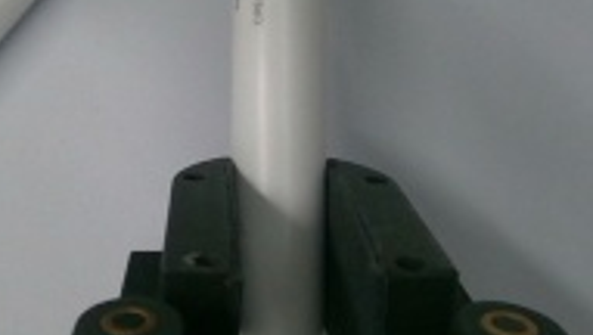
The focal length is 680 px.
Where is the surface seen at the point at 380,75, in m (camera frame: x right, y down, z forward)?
(0.015, -0.018, 0.132)

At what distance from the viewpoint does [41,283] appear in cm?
13.7

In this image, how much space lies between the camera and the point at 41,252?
0.454 feet

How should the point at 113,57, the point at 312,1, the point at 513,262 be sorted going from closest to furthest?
the point at 312,1, the point at 513,262, the point at 113,57

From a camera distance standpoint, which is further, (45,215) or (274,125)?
(45,215)

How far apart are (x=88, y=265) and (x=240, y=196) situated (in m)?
0.056

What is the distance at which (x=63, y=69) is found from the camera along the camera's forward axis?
0.144 m

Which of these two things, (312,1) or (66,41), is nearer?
(312,1)

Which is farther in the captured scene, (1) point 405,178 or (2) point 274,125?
(1) point 405,178

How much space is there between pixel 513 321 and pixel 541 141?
0.200ft

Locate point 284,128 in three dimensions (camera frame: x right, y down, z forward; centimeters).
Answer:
(-0.2, -0.5, 9.4)

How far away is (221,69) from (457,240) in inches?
2.22

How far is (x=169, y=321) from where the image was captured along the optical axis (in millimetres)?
68

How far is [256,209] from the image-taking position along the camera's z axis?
0.306ft

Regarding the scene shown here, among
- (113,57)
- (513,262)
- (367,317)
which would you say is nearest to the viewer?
(367,317)

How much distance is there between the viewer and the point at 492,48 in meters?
0.129

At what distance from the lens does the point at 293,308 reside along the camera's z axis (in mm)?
90

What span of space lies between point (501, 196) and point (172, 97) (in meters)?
0.066

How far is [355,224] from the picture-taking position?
83 mm

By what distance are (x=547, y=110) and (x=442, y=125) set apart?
0.018 meters

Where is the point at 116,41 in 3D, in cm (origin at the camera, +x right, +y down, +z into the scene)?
(-3.9, -2.7, 14.3)

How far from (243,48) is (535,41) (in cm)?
5.9

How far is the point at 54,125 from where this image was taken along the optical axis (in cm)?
14.3
